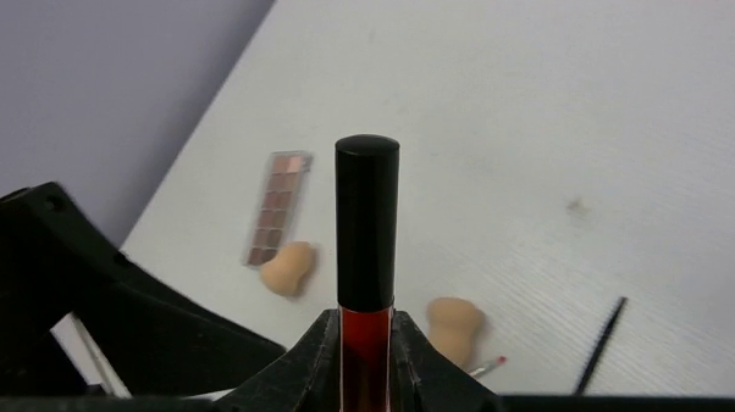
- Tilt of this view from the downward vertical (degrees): 38
